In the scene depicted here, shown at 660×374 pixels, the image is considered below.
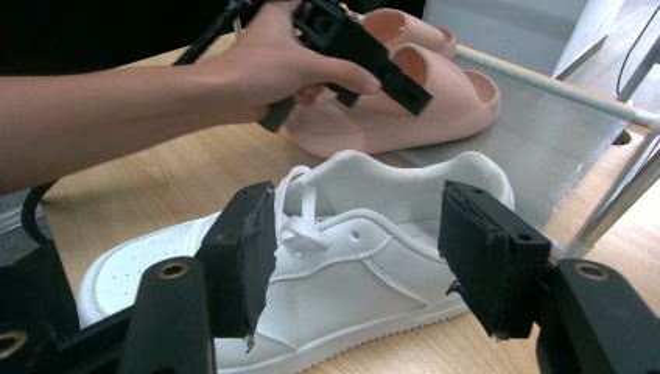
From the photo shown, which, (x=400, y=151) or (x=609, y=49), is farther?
(x=609, y=49)

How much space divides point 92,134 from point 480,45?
1866mm

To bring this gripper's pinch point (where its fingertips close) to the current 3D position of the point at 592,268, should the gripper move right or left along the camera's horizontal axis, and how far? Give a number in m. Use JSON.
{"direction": "right", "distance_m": 0.042}

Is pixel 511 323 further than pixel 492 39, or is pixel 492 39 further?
pixel 492 39

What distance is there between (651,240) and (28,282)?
56.5cm

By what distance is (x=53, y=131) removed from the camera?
0.227 m

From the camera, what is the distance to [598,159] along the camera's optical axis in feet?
1.150

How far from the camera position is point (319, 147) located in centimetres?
34.4

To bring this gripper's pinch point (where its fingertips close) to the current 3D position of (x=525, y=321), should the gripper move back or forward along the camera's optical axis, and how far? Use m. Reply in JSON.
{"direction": "back", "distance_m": 0.039}

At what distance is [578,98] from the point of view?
1.378 ft

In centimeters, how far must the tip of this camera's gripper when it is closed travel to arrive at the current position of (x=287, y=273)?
8.2

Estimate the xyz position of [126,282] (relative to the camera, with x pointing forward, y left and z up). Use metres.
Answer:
(0.195, 0.118, -0.056)

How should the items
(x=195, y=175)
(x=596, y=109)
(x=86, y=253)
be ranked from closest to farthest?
(x=86, y=253)
(x=195, y=175)
(x=596, y=109)

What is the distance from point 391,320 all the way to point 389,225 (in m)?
0.072

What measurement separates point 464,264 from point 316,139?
0.270m

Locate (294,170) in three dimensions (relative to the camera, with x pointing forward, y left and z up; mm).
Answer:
(201, 20, 9)

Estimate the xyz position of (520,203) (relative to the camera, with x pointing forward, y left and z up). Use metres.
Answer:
(0.308, -0.175, -0.015)

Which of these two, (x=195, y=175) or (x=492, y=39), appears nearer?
(x=195, y=175)

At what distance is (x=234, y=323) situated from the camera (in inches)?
3.00

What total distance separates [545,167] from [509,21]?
61.33 inches

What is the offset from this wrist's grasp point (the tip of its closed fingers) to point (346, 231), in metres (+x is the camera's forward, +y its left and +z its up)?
(0.058, 0.000, -0.016)

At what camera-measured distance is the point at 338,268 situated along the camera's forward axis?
17.5 centimetres

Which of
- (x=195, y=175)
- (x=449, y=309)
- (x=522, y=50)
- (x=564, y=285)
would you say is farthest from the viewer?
(x=522, y=50)

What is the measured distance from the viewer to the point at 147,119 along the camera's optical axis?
0.242m

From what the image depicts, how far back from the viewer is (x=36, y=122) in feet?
0.727

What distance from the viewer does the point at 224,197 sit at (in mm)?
320

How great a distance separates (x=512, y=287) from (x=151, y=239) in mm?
212
